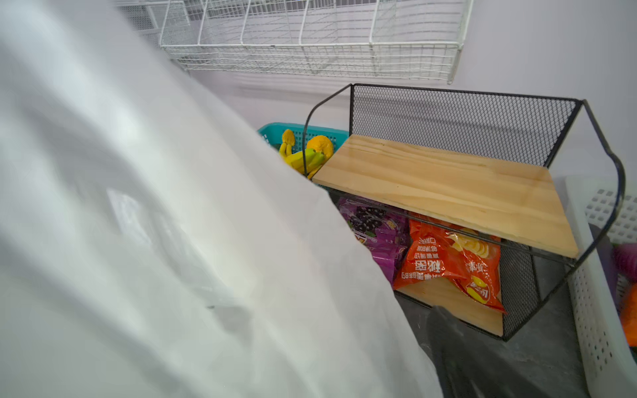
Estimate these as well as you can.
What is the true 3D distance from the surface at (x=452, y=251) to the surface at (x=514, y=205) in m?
0.109 metres
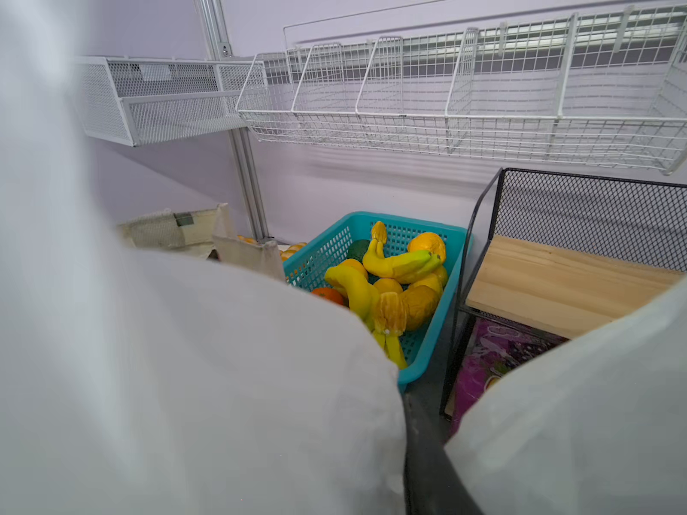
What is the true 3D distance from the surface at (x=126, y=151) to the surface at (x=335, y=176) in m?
0.389 metres
